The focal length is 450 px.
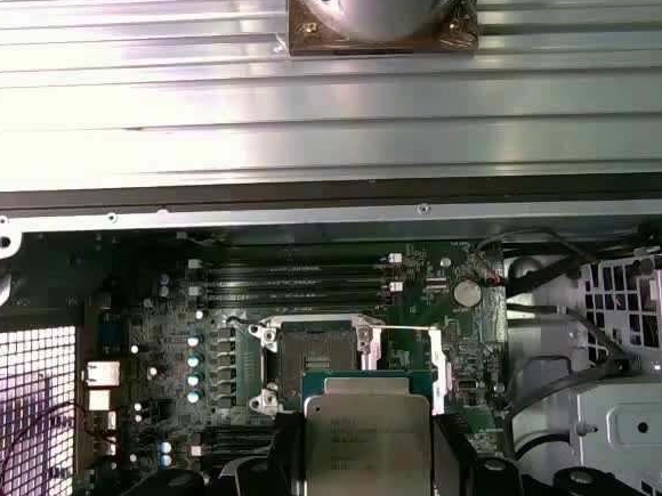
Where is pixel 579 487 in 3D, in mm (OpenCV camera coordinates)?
(51, 49, 89)

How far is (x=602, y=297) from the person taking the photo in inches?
12.50

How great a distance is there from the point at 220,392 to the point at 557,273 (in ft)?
0.89

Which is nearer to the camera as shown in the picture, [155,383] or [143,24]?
[155,383]

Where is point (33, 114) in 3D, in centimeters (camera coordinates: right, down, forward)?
(-25.5, -11.4, 39.0)

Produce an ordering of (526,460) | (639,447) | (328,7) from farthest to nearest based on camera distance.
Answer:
(328,7)
(526,460)
(639,447)

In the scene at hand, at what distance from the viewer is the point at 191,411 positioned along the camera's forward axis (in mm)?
337

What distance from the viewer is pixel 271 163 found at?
1.247 ft

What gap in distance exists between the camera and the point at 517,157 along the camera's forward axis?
0.37m

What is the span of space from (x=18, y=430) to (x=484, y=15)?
45.5 cm

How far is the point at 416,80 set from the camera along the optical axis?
382mm

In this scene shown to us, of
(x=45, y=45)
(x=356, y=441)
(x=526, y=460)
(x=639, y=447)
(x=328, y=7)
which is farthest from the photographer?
(x=45, y=45)

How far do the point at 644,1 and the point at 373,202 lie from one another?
1.200 ft

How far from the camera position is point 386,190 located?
0.20 meters

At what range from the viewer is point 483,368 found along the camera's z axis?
332mm

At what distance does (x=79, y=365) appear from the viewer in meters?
0.31

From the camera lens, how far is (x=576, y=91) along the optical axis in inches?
14.65

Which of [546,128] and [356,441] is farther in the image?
[546,128]

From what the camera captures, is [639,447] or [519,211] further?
[639,447]

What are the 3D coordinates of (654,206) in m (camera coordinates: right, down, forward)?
(0.142, -0.018, 0.193)

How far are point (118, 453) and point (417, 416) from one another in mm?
271

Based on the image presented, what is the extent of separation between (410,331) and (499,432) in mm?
99

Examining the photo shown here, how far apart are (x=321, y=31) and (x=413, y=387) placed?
32.5cm
